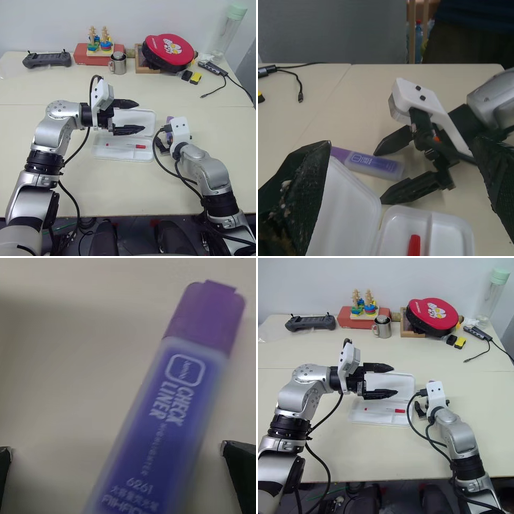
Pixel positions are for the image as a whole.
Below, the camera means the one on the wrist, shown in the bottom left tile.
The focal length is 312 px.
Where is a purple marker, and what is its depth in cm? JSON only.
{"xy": [166, 446], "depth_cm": 8.7}
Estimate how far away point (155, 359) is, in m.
0.101
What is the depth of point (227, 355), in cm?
10.4
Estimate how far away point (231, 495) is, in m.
0.095
